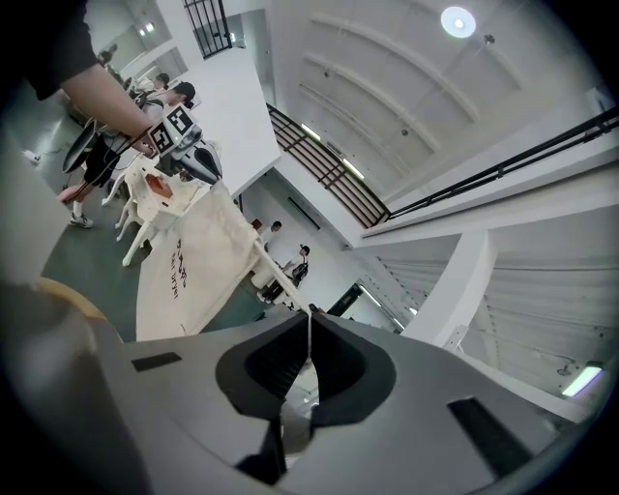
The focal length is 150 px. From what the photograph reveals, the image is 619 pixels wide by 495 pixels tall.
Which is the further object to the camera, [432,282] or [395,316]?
[395,316]

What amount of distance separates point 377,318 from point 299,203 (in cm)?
530.5

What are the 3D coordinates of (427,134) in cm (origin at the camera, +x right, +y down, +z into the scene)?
(312.0, -288.6, 279.5)

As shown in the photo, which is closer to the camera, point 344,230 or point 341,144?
point 344,230

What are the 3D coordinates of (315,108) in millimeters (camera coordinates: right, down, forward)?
(161, -5366, 4712)

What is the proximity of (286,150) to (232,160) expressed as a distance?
2.13 metres

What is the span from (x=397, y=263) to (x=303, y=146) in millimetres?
3382

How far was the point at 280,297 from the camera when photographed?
12.756 feet

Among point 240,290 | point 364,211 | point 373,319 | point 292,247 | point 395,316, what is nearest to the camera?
point 240,290

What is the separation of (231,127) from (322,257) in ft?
11.90

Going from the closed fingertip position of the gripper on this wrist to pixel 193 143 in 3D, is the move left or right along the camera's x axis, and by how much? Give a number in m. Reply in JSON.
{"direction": "left", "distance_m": 0.261}

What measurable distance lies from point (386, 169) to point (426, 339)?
5.80 meters

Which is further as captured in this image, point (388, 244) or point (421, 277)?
point (421, 277)

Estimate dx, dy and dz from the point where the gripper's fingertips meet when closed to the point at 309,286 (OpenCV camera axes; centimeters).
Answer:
(-7.2, 123.5, 403.8)

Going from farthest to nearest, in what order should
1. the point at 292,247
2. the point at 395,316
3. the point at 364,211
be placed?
1. the point at 395,316
2. the point at 292,247
3. the point at 364,211

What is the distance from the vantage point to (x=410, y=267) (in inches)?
90.59

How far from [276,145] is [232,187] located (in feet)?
2.31

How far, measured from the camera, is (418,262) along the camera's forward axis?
2026mm

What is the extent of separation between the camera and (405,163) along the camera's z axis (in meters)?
4.06

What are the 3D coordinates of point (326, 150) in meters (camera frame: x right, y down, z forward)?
(0.358, -2.250, 3.256)

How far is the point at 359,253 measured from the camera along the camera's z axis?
3.24 m

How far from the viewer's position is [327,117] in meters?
4.76

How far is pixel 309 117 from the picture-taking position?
5.31 metres

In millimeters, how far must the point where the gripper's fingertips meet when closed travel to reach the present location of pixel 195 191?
1952

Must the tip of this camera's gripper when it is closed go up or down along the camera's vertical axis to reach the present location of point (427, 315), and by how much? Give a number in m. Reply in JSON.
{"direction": "down", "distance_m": 0.370}

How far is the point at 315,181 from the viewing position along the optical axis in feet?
9.92

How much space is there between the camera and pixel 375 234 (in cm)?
253.7
